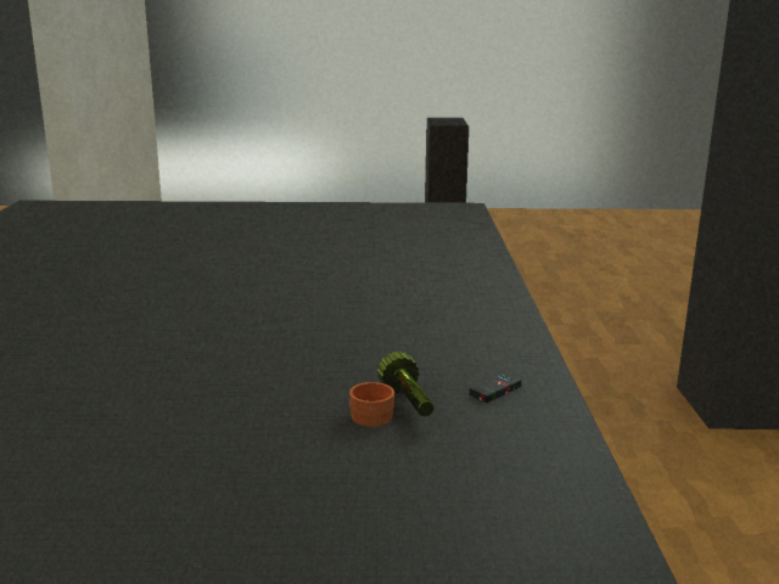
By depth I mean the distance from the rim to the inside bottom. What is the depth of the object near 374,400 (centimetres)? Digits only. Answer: 1.9
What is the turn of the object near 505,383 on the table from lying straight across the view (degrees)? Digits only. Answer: 43
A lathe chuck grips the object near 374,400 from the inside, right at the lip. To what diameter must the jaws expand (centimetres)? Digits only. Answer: 3.7
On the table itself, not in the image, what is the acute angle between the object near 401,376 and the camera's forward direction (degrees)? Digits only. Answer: 18
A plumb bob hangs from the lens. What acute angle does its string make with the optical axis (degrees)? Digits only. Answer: 70
